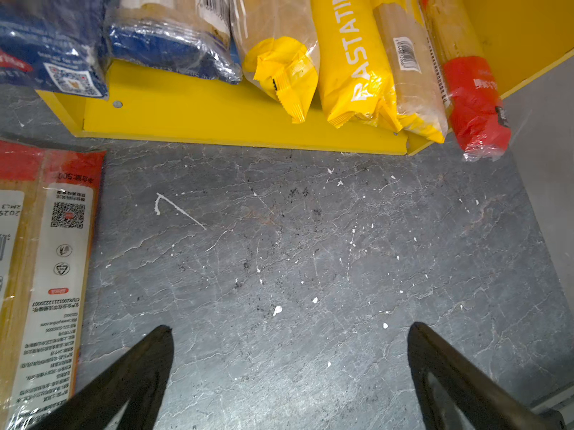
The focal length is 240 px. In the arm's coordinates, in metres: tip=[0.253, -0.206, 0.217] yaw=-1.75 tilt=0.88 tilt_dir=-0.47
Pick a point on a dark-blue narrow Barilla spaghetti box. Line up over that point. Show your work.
Dark-blue narrow Barilla spaghetti box: pixel (37, 43)
Spot straight below the gripper: (228, 316)
Offset right in the image ≈ -0.124 m
Offset up in the image ≈ 0.126 m
Image right, in the arm's axes = (cos(yaw), sin(yaw)) = (cos(-1.75), sin(-1.75)) = (-0.178, -0.984)
Image up, in the arm's axes = (-sin(yaw), cos(yaw)) = (0.984, -0.178)
Move = offset right · image right + offset up · image up = -0.124 · (-0.178, -0.984) + 0.126 · (0.984, -0.178) = (0.146, 0.100) m
New position = tip + move = (0.253, -0.206) + (0.146, 0.100) = (0.399, -0.106) m
Distance to move = √(0.146² + 0.100²) = 0.177 m
Already lined up (within 0.02 m)? 0.177 ≥ 0.02, so no
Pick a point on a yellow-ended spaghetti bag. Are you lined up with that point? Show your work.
Yellow-ended spaghetti bag: pixel (273, 29)
Spot straight below the gripper: (228, 316)
Offset right in the image ≈ -0.008 m, ignoring height (the point only appears right of the landing spot because of the viewpoint)
Offset up in the image ≈ 0.176 m
Image right, in the arm's axes = (cos(yaw), sin(yaw)) = (cos(-1.75), sin(-1.75)) = (-0.178, -0.984)
Image up, in the arm's axes = (-sin(yaw), cos(yaw)) = (0.984, -0.178)
Move = offset right · image right + offset up · image up = -0.008 · (-0.178, -0.984) + 0.176 · (0.984, -0.178) = (0.175, -0.023) m
New position = tip + move = (0.253, -0.206) + (0.175, -0.023) = (0.428, -0.229) m
Distance to move = √(0.175² + (-0.023)²) = 0.177 m
Lined up (within 0.02 m)? 0.177 ≥ 0.02, so no
